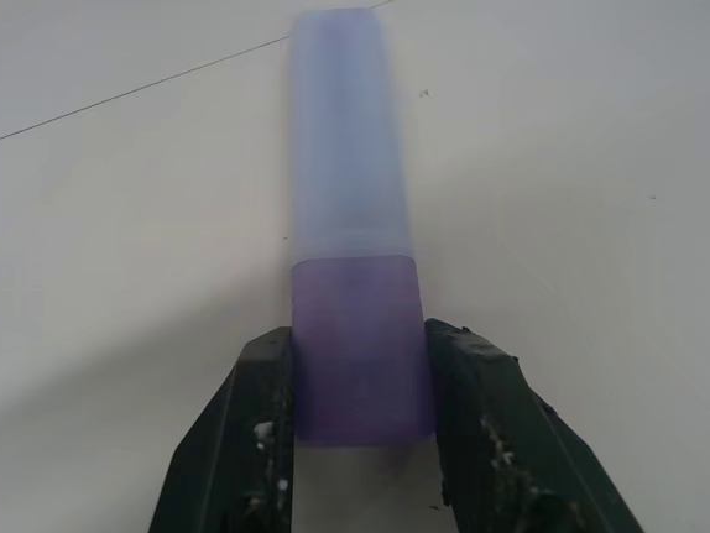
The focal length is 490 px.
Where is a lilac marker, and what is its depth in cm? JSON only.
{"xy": [361, 380], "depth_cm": 9.2}
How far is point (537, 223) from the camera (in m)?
0.121
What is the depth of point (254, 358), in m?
0.084
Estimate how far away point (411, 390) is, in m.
0.092
